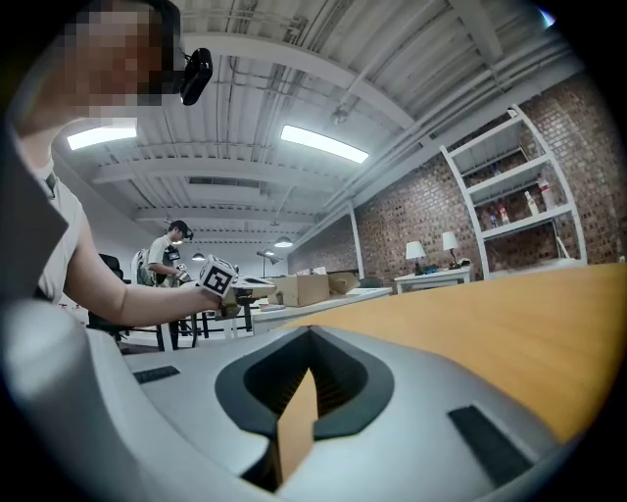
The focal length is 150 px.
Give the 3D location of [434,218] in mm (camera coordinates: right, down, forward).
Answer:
(1743, -451, 1741)

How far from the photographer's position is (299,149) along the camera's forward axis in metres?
2.153

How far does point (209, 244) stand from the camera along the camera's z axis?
14.652 feet

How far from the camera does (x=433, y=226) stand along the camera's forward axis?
1766 mm

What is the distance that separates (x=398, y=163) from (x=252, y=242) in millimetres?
4862

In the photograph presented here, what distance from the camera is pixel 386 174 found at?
2.423 m

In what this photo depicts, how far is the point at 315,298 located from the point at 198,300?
49.5 centimetres

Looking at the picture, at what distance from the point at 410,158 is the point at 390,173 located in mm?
455

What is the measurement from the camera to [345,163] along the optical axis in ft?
8.394

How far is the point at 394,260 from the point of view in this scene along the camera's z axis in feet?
7.755

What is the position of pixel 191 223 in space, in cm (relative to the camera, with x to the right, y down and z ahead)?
(-375.3, -82.5, 379.5)

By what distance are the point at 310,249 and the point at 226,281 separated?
4.756m

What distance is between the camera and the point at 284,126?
4.094 ft

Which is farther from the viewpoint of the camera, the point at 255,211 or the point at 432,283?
the point at 255,211

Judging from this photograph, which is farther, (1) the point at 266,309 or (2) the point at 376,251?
(2) the point at 376,251

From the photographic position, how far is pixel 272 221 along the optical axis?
406.8cm

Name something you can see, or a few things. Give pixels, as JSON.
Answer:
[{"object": "tabletop", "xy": [508, 325]}]

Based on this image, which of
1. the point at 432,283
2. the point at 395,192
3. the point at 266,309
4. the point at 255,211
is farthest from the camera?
the point at 255,211
